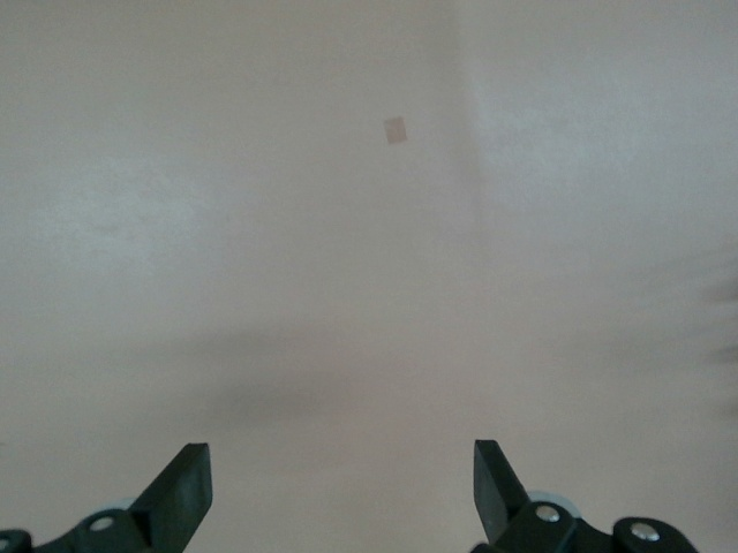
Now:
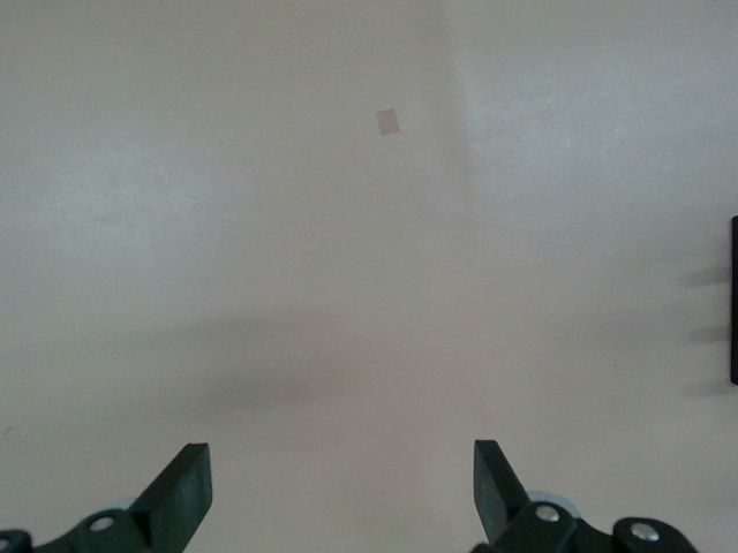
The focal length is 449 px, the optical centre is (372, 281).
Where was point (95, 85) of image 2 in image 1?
[97, 93]
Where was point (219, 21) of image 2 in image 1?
[224, 28]
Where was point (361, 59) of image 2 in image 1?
[369, 66]
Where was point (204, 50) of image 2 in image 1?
[208, 57]
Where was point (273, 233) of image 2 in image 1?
[277, 244]
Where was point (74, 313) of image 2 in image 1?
[72, 325]
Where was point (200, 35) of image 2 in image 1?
[204, 42]
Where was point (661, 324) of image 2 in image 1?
[681, 341]
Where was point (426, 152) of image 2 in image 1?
[435, 161]
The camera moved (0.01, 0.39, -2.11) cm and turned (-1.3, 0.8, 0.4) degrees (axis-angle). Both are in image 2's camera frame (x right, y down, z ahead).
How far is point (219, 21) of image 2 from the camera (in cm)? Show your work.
Same point in image 1: (224, 28)
Lens distortion: small
Corrected for the turn = (224, 28) rotated by (1.3, -0.8, -0.4) degrees = (213, 14)
Parallax in y = 14 − 21 = -7 px, too small to triangulate
Depth by eye ≈ 54.9 cm
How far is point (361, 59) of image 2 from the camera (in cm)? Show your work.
Same point in image 1: (369, 66)
Lens distortion: small
Corrected for the turn = (369, 66) rotated by (1.3, -0.8, -0.4) degrees = (361, 53)
Parallax in y = 53 − 59 = -6 px, too small to triangulate
Depth by eye ≈ 55.1 cm
